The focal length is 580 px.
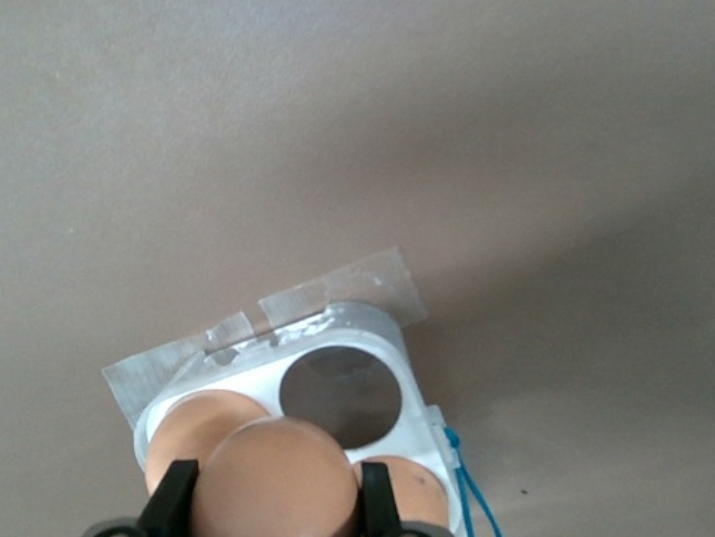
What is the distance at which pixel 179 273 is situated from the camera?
0.22 meters

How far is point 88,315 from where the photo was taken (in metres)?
0.23

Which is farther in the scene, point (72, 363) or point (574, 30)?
point (72, 363)

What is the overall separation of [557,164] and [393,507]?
129 millimetres

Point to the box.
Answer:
(395, 330)

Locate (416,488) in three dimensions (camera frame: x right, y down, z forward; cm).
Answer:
(1.8, 7.0, 18.2)

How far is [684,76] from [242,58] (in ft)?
0.47

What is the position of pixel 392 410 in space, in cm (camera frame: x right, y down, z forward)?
(1.2, 5.1, 20.7)

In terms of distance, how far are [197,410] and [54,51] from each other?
13.6 centimetres

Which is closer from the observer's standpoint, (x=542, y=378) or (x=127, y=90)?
(x=127, y=90)

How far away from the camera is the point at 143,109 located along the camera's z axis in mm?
203

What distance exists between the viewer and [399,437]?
19.1cm

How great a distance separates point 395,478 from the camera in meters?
0.18

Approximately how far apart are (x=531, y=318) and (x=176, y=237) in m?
0.14

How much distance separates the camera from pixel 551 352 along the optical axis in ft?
0.72

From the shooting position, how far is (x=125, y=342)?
0.23m

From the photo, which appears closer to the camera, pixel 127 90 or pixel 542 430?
pixel 127 90

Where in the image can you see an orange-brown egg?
[279,513]

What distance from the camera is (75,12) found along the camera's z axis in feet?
0.64
